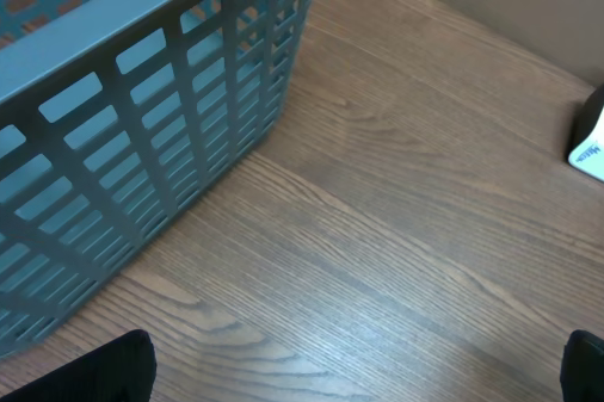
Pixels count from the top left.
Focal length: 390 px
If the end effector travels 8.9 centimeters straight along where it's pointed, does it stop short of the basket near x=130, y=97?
yes

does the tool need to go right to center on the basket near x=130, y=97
no

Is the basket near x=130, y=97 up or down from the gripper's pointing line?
up

